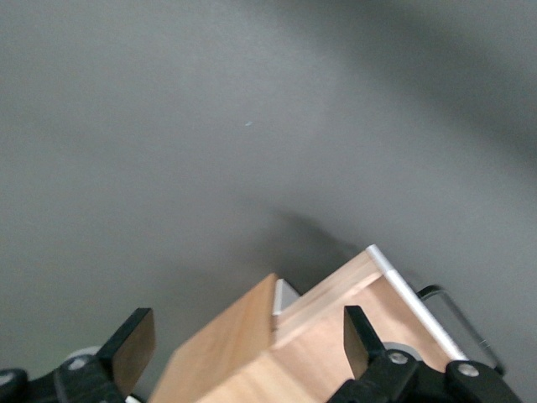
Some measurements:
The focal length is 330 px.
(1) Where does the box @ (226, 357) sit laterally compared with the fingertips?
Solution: 4.8 centimetres left
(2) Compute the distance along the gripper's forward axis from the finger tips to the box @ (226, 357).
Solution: 24.8 centimetres
